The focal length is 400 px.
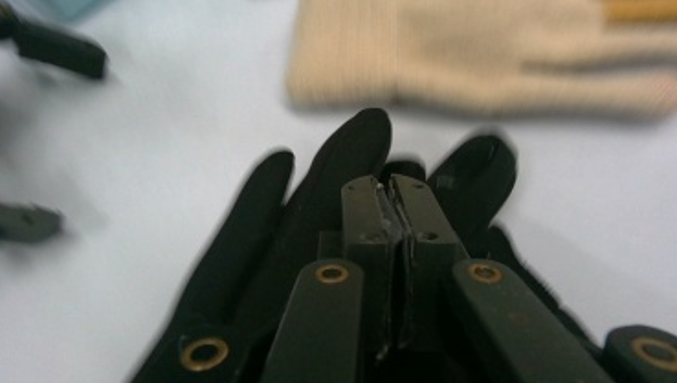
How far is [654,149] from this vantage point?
5.76 inches

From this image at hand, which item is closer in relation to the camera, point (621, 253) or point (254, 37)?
point (621, 253)

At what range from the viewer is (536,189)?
0.489ft

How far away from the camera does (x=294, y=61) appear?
0.592 feet

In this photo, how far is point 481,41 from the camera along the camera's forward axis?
0.161m

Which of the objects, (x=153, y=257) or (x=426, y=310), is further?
(x=153, y=257)

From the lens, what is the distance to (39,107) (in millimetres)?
224

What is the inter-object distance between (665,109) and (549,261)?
7.4 centimetres

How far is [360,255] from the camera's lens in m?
0.077

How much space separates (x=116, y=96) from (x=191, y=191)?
8.3 cm

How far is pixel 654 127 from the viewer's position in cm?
15.0

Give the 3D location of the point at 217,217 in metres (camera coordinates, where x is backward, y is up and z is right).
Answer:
(-0.174, -0.011, -0.052)

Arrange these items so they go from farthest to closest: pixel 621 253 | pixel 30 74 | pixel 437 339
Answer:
pixel 30 74
pixel 621 253
pixel 437 339

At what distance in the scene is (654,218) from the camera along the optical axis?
0.445 feet

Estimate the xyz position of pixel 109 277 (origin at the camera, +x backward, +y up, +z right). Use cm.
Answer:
(-17.0, -3.6, -9.7)

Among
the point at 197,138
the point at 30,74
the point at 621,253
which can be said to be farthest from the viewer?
the point at 30,74

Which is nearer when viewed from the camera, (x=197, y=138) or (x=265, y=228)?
(x=265, y=228)

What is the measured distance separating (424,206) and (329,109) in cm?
10.9

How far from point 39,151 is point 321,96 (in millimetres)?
153

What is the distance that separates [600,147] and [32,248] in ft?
0.810

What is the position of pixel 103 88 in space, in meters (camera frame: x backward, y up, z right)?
(-0.222, 0.057, -0.130)

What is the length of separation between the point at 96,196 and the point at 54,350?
6.8 centimetres

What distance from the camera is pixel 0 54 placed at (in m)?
0.251
